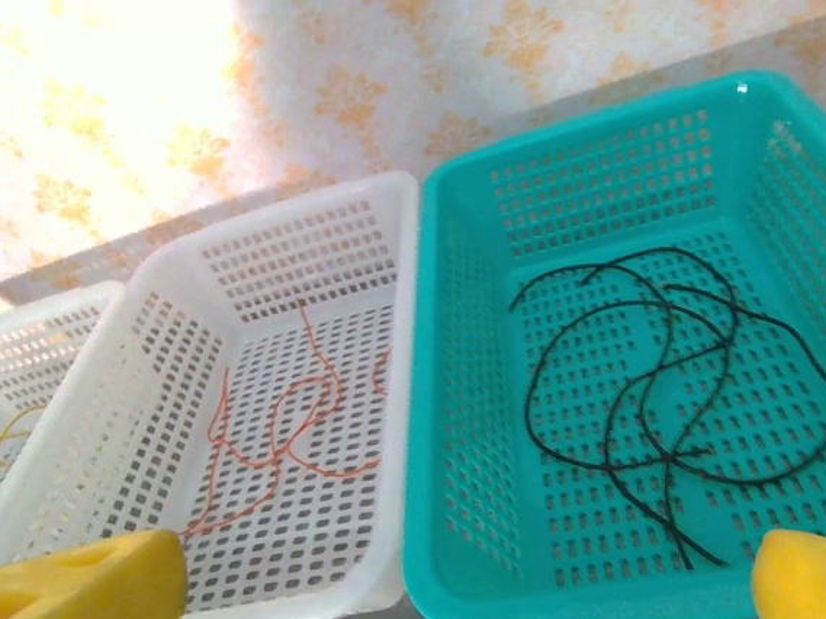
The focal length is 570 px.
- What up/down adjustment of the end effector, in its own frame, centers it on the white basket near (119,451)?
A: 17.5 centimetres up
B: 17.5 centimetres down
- B
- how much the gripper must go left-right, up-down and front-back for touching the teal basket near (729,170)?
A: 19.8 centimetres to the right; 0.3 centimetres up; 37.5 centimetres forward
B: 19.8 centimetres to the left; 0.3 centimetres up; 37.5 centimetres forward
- A
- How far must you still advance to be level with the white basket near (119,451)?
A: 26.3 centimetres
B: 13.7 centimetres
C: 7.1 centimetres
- A
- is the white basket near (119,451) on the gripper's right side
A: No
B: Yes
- A
